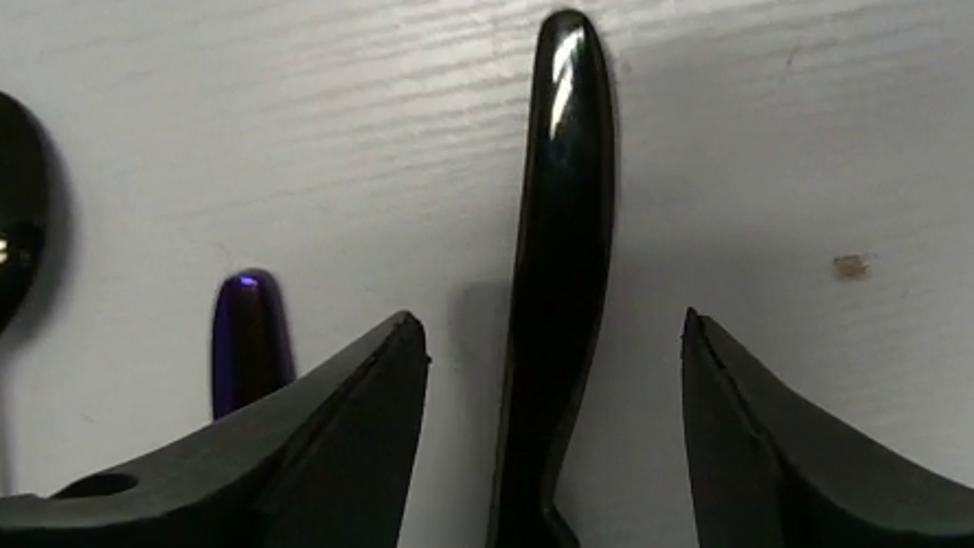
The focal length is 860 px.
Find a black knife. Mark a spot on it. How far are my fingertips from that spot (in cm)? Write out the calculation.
Where the fingertips would meet: pixel (552, 337), depth ≈ 14.9 cm
Black knife: pixel (571, 152), depth ≈ 15.3 cm
Ahead = object depth − fingertip depth = 15.3 − 14.9 = 0.4 cm
Right of the fingertips ≈ 0.3 cm
Down from the fingertips ≈ -3.2 cm
Distance = √(ahead² + right² + down²) = √(0.4² + 0.3² + (-3.2)²) = 3.2 cm
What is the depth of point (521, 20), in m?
0.154
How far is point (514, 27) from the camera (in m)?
0.155
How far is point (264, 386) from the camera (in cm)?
16.9
